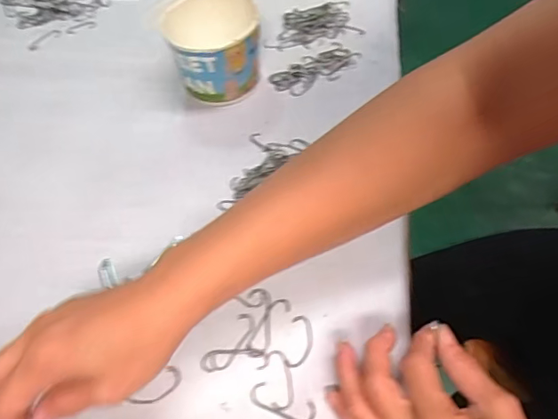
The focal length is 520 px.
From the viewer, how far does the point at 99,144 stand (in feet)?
1.634

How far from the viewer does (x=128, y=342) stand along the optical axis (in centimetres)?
27.0

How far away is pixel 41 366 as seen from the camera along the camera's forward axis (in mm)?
259

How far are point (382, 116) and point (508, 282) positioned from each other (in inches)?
12.32

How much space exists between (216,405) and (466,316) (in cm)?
30.7

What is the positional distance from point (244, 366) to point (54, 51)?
17.43 inches

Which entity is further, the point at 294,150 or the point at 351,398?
the point at 294,150

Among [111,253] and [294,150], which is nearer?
[111,253]

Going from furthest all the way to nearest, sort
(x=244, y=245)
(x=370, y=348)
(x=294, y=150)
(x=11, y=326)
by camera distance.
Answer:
(x=294, y=150) → (x=11, y=326) → (x=370, y=348) → (x=244, y=245)

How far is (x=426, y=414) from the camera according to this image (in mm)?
279

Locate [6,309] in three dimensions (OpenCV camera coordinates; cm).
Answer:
(-21.6, 7.9, 40.2)

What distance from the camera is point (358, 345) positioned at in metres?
0.361

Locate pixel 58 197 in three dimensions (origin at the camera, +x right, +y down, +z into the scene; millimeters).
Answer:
(-199, -10, 464)

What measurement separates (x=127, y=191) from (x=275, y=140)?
0.471 feet

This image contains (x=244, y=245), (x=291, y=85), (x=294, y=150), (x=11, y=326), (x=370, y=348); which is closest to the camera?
(x=244, y=245)

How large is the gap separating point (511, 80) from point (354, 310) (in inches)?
7.41

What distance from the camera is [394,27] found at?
575mm

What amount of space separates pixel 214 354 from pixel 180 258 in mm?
106

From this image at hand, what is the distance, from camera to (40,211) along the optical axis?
0.457m

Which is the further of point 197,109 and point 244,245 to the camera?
point 197,109

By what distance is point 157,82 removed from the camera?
0.561 metres

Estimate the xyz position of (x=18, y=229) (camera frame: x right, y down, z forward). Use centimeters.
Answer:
(-22.8, 1.8, 44.7)

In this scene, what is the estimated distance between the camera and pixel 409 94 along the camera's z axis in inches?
11.83
